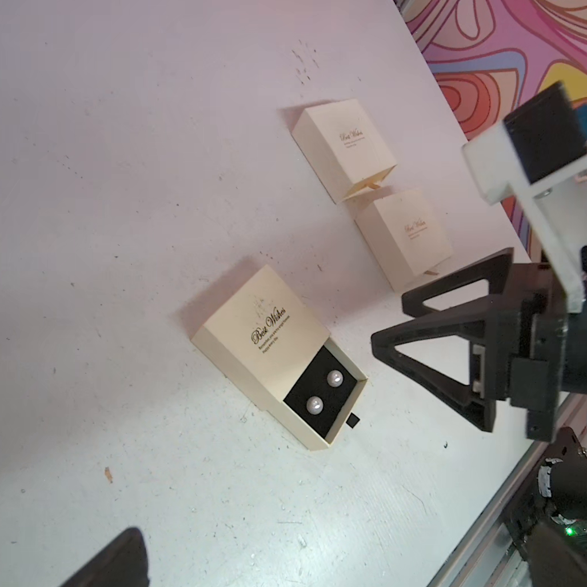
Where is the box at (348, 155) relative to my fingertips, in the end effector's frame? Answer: right by 0.7 in, up by 2.4 in, forward by 15.4 in
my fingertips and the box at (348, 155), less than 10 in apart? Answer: nope
